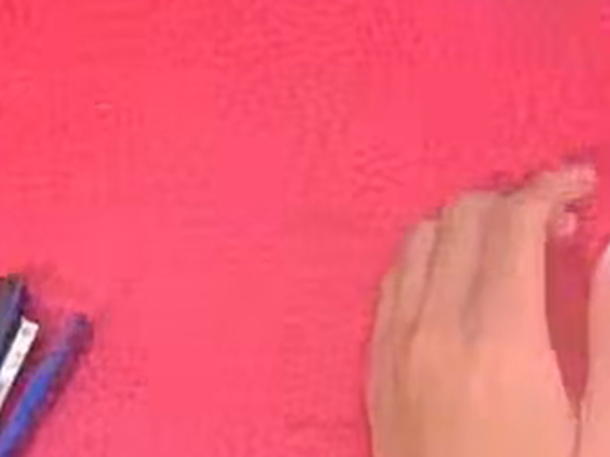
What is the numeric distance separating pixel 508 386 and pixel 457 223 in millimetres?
62

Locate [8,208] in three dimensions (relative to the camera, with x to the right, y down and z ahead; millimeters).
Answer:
(-126, -9, 561)

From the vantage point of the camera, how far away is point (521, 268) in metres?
0.427

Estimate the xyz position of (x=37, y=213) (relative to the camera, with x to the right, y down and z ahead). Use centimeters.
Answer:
(-11.5, -0.6, 56.7)

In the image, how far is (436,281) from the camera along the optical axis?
442mm

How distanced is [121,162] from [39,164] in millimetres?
37

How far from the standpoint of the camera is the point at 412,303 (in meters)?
0.444

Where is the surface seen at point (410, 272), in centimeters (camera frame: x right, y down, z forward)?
(3.6, 1.5, 45.2)

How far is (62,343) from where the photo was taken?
1.564 feet

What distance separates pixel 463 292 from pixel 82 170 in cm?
21.3

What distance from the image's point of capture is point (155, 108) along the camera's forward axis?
594mm

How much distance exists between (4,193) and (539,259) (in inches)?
9.62

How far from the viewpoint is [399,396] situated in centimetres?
44.0

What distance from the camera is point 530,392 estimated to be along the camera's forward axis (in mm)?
414

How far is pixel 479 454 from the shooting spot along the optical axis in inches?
16.43

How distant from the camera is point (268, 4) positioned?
62.2 centimetres
